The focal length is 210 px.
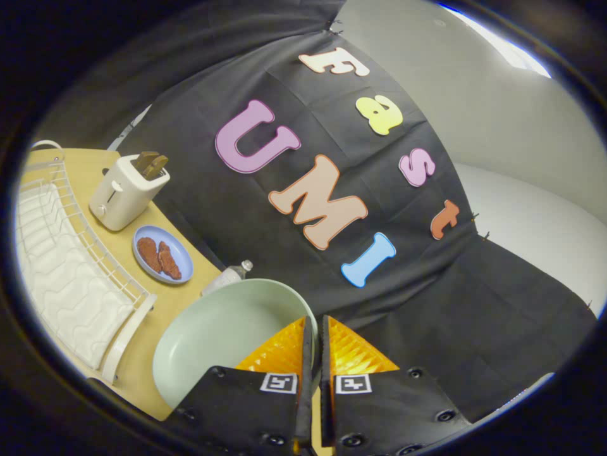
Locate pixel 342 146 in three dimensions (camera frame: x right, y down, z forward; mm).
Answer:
(158, -398, 809)

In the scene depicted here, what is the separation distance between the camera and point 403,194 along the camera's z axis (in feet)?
2.98

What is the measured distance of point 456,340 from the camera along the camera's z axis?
673 mm

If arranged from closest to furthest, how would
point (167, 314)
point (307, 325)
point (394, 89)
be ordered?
point (307, 325) < point (167, 314) < point (394, 89)

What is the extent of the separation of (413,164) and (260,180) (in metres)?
0.74

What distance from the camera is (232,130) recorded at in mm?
717

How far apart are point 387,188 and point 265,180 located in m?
0.54

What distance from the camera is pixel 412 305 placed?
1008 mm

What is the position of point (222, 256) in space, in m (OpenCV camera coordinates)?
(-0.342, 0.135, 0.823)

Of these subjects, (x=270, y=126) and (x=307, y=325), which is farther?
(x=270, y=126)

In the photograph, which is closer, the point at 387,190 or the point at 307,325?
the point at 307,325

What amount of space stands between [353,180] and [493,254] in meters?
1.09

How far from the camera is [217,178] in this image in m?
0.75

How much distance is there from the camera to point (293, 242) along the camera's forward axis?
2.811ft

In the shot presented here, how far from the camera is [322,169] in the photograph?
2.672ft

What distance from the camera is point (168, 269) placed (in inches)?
18.80

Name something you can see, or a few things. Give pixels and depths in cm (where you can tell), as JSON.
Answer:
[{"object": "dish rack", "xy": [76, 266]}, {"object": "small blue plate", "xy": [162, 254], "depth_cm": 49.9}, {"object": "clear plastic bottle", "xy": [226, 277]}, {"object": "white toaster", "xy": [126, 190]}, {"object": "wooden table", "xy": [167, 297], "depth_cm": 42.1}]

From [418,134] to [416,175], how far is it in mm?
272
